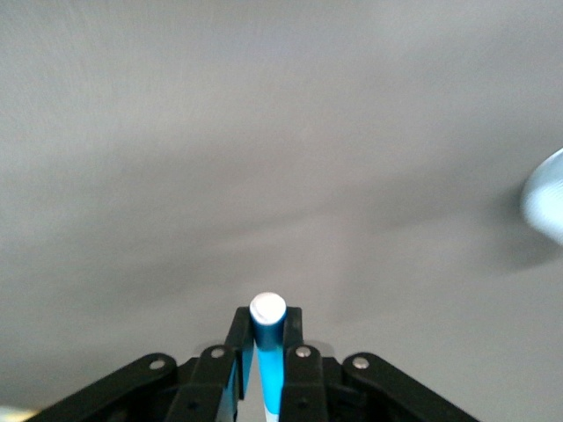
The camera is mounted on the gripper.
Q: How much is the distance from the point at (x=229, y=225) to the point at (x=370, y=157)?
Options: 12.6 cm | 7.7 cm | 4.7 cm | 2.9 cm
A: 12.6 cm
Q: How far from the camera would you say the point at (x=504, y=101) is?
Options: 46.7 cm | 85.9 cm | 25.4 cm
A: 25.4 cm
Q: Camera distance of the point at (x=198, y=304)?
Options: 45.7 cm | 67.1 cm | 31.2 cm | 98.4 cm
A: 31.2 cm
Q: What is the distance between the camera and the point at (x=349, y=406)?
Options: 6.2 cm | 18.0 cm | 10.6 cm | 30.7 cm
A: 10.6 cm
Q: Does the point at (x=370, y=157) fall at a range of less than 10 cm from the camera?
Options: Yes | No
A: No
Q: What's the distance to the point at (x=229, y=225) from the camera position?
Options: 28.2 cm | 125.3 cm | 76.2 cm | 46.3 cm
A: 28.2 cm
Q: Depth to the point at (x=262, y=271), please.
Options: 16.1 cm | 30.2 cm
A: 30.2 cm
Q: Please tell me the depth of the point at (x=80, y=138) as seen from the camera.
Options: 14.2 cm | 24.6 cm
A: 24.6 cm
